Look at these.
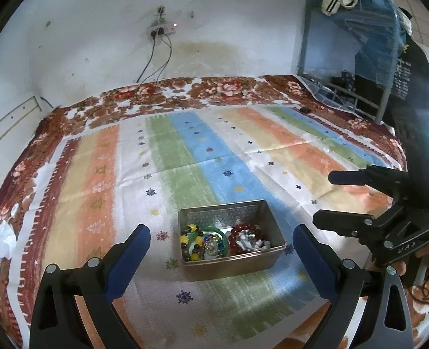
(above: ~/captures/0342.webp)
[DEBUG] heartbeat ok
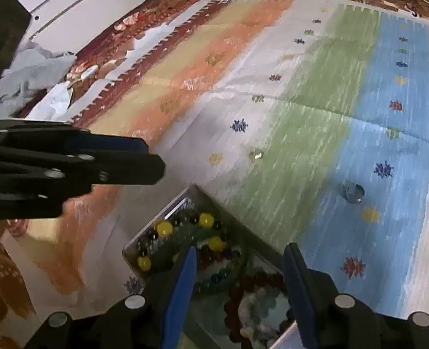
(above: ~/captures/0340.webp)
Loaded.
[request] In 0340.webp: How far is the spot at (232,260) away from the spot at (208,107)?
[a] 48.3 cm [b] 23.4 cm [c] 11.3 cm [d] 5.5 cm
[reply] [b]
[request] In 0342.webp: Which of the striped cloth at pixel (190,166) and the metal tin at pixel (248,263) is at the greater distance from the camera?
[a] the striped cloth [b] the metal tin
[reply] [a]
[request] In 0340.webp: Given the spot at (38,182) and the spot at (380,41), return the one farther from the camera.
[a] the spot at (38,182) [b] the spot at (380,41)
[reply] [b]
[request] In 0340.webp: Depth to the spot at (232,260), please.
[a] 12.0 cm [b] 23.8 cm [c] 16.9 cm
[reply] [b]
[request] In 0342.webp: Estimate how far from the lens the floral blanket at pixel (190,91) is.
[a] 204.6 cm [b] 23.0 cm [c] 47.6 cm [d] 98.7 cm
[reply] [d]
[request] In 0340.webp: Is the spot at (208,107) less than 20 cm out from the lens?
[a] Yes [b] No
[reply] [b]
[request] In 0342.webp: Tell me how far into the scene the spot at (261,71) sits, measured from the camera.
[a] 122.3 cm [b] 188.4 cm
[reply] [a]
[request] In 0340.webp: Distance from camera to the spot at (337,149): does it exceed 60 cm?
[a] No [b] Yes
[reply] [a]
